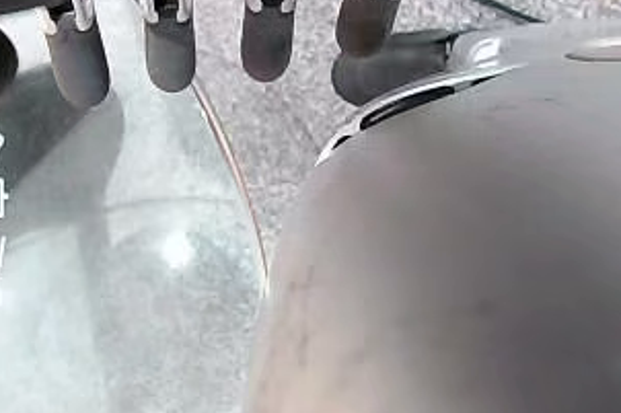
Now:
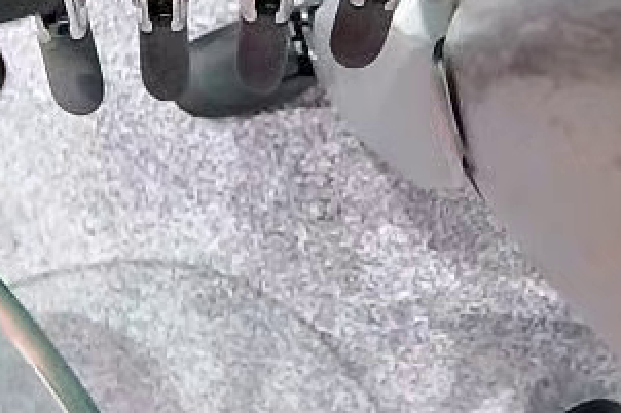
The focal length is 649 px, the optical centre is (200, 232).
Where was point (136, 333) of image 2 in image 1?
[246, 266]
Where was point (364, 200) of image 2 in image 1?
hidden
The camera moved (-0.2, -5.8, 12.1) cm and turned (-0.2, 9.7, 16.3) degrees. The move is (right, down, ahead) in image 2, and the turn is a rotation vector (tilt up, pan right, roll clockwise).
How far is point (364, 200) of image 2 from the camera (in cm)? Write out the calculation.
Same point in image 1: hidden, so can't triangulate
Estimated depth ≈ 55.5 cm
